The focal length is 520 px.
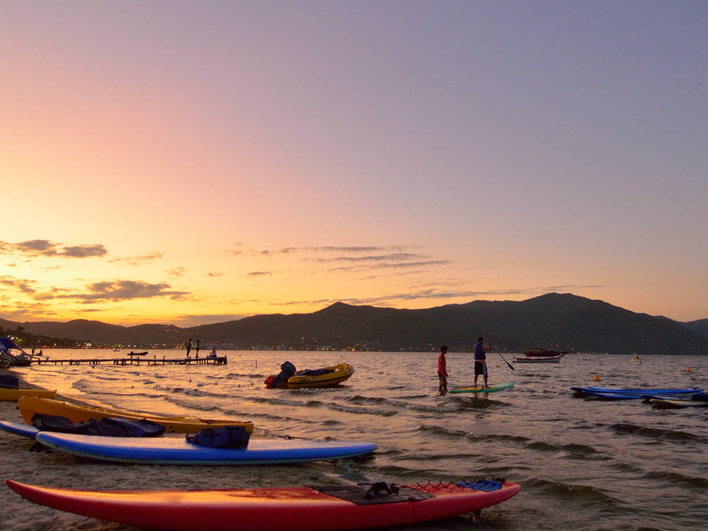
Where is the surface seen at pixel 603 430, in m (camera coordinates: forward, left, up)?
(12.66, -6.20, -4.12)

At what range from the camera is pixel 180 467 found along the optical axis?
7.70m

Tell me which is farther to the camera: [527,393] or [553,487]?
[527,393]

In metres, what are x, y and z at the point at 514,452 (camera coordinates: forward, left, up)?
(9.82, -3.09, -3.62)

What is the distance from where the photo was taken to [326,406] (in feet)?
60.7

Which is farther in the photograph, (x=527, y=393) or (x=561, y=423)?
(x=527, y=393)

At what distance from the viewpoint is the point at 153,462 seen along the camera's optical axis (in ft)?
24.8

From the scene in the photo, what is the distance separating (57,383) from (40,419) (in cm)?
2206

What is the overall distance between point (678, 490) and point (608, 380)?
3110cm

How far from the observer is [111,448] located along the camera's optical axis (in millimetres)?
7356

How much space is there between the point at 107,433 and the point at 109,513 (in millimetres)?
4503

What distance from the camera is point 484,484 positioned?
6.17m

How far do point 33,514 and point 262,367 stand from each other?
57751 mm

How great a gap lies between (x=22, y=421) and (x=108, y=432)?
4496 millimetres

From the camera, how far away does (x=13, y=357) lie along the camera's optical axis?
40.9 metres

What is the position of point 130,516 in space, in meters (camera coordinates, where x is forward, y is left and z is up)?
(4.26, 1.85, -2.10)

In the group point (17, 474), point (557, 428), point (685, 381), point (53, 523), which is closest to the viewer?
point (53, 523)

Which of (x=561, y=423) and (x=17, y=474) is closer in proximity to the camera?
(x=17, y=474)

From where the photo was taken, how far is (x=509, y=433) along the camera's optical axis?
38.9ft

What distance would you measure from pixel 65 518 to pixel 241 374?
37863 millimetres

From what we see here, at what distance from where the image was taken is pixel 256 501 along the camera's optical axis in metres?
4.85

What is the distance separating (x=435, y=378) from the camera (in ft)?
121

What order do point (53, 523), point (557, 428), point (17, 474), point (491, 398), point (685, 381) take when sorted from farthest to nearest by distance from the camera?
point (685, 381) > point (491, 398) > point (557, 428) > point (17, 474) > point (53, 523)
